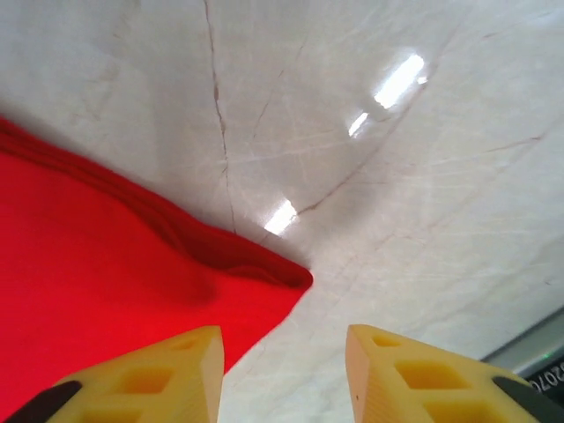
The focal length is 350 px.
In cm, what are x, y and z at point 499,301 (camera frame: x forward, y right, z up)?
(13.3, 8.6, -3.4)

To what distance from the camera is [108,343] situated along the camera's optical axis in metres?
0.112

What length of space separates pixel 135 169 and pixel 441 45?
0.270ft

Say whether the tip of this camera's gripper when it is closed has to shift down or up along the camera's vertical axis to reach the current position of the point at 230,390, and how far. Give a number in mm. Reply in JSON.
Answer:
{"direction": "down", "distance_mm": 41}

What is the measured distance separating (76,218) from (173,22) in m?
0.054

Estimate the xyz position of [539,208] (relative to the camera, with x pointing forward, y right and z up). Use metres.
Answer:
(0.110, 0.084, 0.001)

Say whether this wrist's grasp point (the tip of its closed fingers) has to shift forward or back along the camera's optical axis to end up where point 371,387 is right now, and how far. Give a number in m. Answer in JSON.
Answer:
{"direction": "back", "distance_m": 0.024}

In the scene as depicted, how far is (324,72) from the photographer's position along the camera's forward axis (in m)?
0.082

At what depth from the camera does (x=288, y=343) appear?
13.4 cm

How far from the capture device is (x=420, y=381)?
7.1 cm

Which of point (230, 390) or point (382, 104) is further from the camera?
point (230, 390)

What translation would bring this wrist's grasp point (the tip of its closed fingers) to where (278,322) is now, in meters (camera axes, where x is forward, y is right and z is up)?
(0.022, -0.001, -0.001)

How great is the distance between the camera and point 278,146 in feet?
0.301

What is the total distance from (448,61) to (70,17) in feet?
0.282

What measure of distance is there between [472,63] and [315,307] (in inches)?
3.50

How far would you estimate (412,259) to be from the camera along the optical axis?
117 millimetres

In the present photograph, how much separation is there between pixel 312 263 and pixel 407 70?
0.063 meters

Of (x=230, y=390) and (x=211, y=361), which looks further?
(x=230, y=390)

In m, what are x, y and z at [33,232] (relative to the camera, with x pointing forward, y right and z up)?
(0.089, -0.063, -0.005)

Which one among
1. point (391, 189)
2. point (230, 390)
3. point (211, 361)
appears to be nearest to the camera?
point (211, 361)

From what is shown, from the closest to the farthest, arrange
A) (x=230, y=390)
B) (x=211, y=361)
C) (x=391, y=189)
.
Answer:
(x=211, y=361), (x=391, y=189), (x=230, y=390)

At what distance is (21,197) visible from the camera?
84 millimetres

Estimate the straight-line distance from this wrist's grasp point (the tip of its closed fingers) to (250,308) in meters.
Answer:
0.020

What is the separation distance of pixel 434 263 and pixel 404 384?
0.067 metres

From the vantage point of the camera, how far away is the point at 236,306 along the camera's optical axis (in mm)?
108

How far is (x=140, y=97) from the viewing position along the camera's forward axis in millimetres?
82
